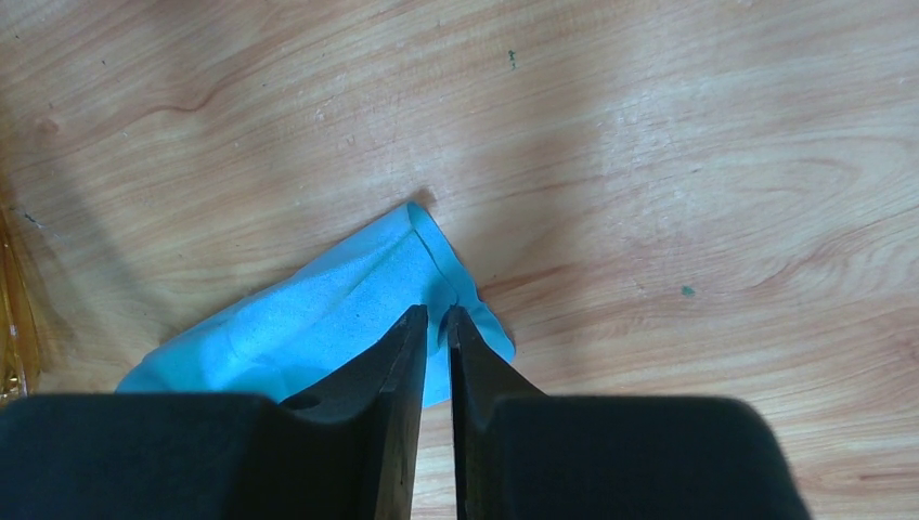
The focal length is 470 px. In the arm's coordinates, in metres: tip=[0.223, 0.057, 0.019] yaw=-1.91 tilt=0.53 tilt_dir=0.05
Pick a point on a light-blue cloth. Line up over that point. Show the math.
Light-blue cloth: pixel (275, 341)
Spot straight below the gripper: (441, 309)
Gap right in the image ≈ -0.056 m
Gap up in the image ≈ -0.012 m
Image right, in the arm's axes = (cos(yaw), sin(yaw)) = (cos(-1.91), sin(-1.91)) = (-0.333, -0.943)
Image up, in the arm's axes = (-sin(yaw), cos(yaw)) = (0.943, -0.333)
Move = gap right × image right + gap up × image up = -0.056 × (-0.333, -0.943) + (-0.012) × (0.943, -0.333) = (0.007, 0.057) m
Target = tip + move = (0.223, 0.057) + (0.007, 0.057) = (0.230, 0.114) m
Length of the move = √(0.007² + 0.057²) = 0.057 m
Already lined up (within 0.02 m)? 0.057 ≥ 0.02, so no
